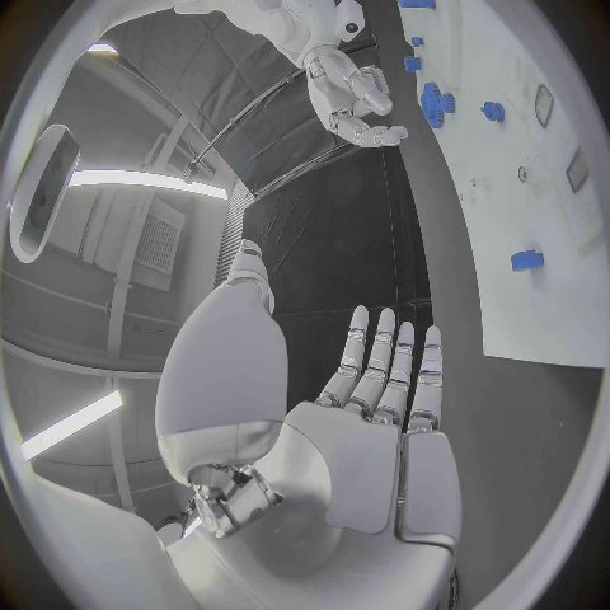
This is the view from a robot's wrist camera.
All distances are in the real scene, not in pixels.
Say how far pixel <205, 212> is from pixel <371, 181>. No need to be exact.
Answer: 2.1 meters
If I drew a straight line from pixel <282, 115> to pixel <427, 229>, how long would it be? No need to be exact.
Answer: 1.1 meters
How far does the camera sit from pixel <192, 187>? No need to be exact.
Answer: 1.3 meters
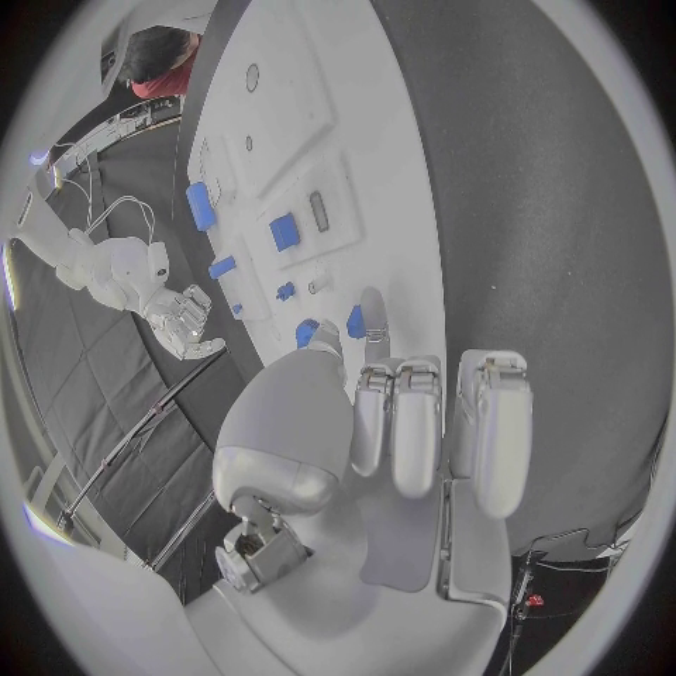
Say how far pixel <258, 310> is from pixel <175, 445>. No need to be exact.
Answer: 1.1 meters
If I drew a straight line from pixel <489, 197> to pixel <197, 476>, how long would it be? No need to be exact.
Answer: 1.4 meters
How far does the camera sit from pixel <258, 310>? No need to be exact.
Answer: 0.3 meters
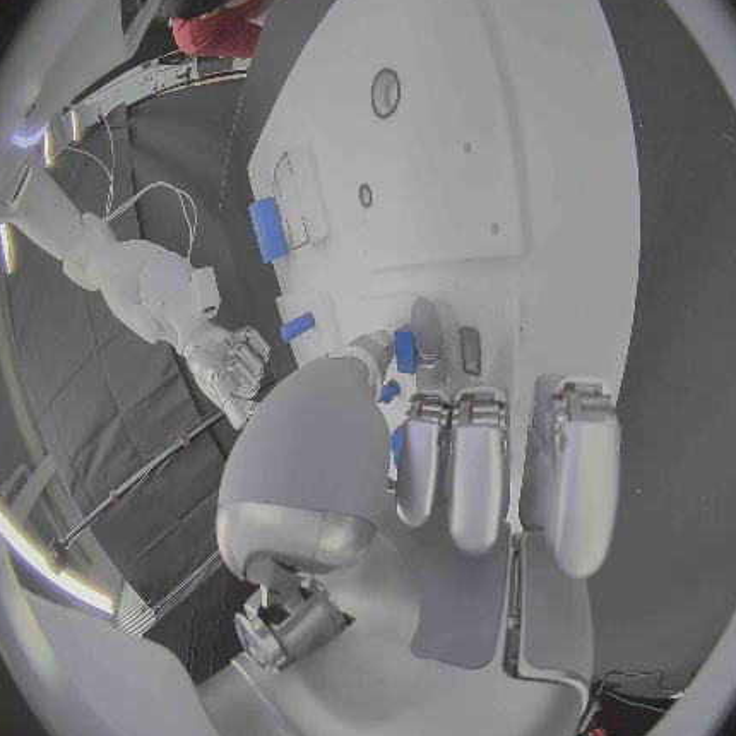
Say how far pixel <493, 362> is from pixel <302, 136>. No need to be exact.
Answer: 0.2 meters
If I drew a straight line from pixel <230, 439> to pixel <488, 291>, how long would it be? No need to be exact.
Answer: 1.2 meters
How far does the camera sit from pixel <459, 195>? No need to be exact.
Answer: 0.1 meters
